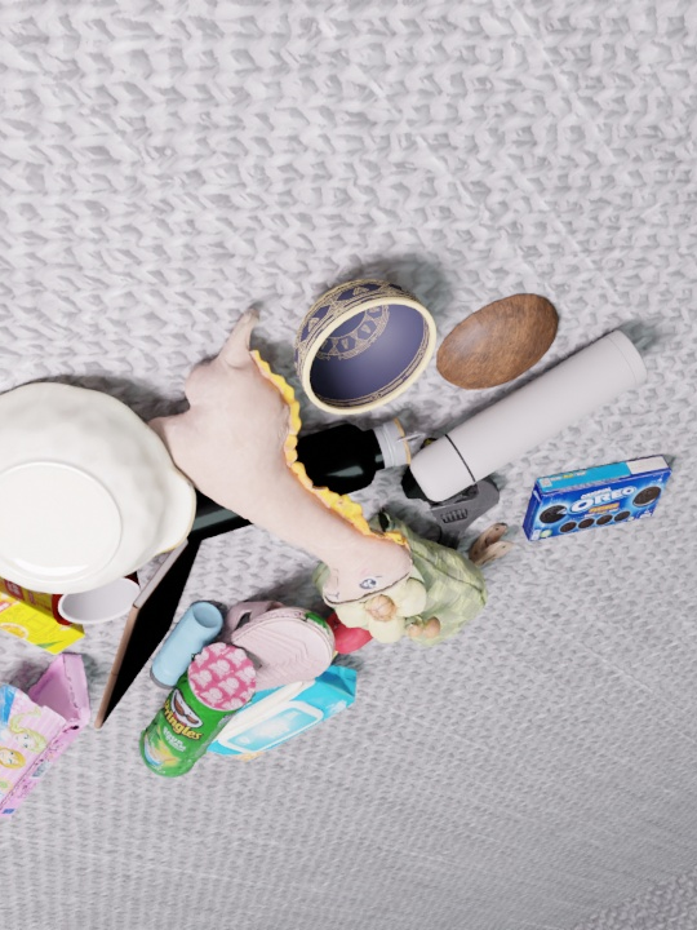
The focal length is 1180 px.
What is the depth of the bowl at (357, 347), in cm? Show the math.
Edges: (295, 345), (436, 345)
Physical size across the view: about 11.0 cm
Apparent size = 436 - 295 = 141 px
Distance = focal length * physical size / apparent size = 1180 * 11.0 / 141 = 92.1 cm
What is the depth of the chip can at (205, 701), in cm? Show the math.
Edges: (245, 651), (147, 766)
Physical size across the view: about 16.2 cm
Apparent size = sqrt((245 - 147)^2 + (766 - 651)^2) = 151 px
Distance = focal length * physical size / apparent size = 1180 * 16.2 / 151 = 126.6 cm
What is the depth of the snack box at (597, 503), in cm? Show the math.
Edges: (526, 511), (669, 482)
Physical size across the view: about 15.5 cm
Apparent size = sqrt((669 - 526)^2 + (511 - 482)^2) = 146 px
Distance = focal length * physical size / apparent size = 1180 * 15.5 / 146 = 125.3 cm
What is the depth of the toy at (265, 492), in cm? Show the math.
Edges: (203, 361), (355, 601)
Physical size across the view: about 23.5 cm
Apparent size = sqrt((355 - 203)^2 + (601 - 361)^2) = 284 px
Distance = focal length * physical size / apparent size = 1180 * 23.5 / 284 = 97.6 cm
